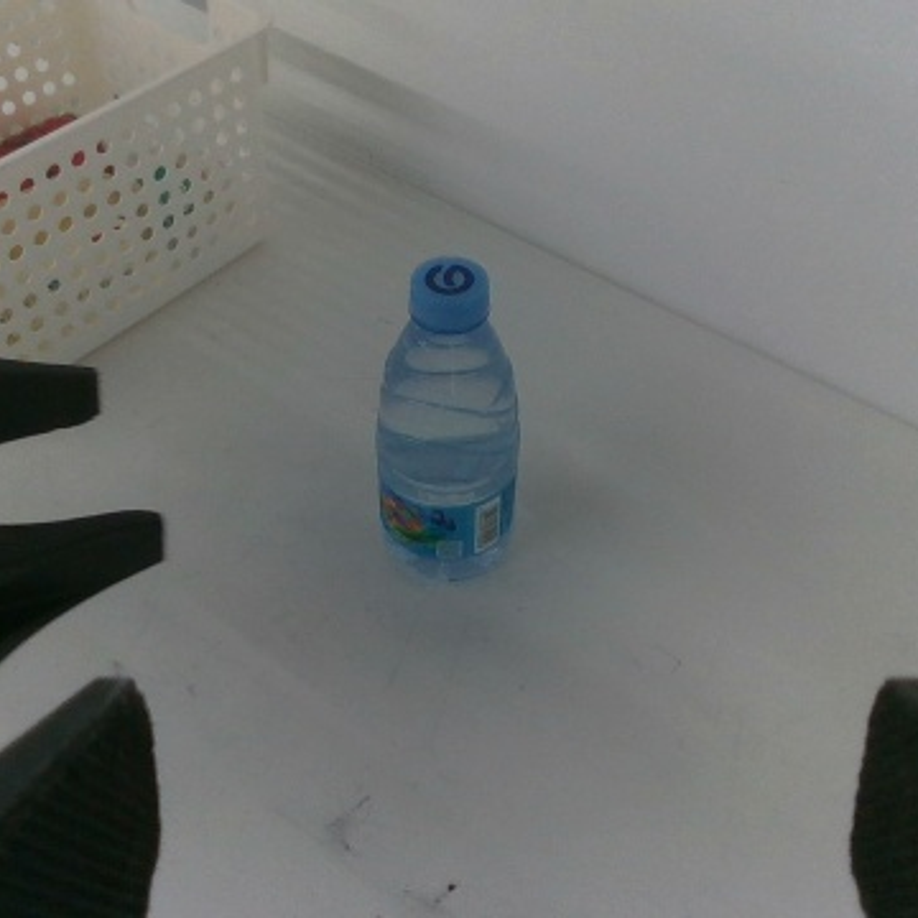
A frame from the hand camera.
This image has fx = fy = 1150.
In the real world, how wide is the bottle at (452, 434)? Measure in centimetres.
6.0 cm
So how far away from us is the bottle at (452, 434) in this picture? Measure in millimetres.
Depth: 479 mm.
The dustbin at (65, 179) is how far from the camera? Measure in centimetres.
Looks like 57.1 cm.
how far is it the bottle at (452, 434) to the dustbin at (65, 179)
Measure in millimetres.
About 247 mm, straight-line.
